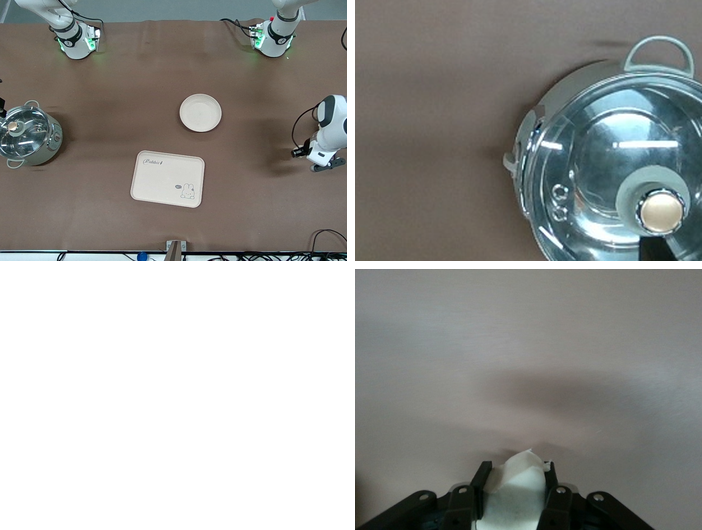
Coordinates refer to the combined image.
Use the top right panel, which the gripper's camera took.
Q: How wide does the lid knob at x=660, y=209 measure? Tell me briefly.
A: 3.9 centimetres or so.
